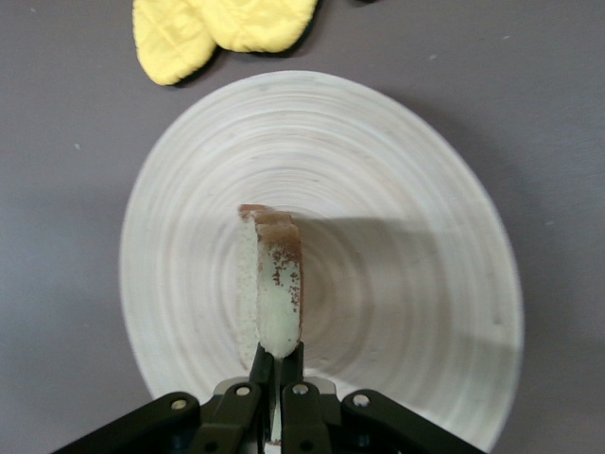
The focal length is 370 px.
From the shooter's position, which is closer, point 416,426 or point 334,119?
point 416,426

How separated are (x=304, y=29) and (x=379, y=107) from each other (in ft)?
0.358

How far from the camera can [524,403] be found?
0.216 metres

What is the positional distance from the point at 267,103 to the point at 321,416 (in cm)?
19.6

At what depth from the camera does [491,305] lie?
0.624 feet

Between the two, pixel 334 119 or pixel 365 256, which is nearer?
pixel 334 119

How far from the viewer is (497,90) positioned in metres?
0.212

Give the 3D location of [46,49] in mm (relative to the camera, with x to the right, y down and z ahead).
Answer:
(-304, -211, 427)

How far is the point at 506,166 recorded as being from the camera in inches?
8.41

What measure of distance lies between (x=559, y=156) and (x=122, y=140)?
374mm

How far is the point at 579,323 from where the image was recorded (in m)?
0.200

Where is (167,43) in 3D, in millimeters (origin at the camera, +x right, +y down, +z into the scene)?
(-116, -157, 308)

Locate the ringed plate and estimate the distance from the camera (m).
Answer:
(397, 283), 0.241 m

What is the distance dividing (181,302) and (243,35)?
218 millimetres

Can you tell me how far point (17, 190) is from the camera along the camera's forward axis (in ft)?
1.571

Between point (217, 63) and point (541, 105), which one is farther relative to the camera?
point (217, 63)

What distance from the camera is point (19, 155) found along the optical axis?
0.471 metres

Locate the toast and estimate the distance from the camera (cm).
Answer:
[273,283], 14.1 cm

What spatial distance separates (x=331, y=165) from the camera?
0.789 feet
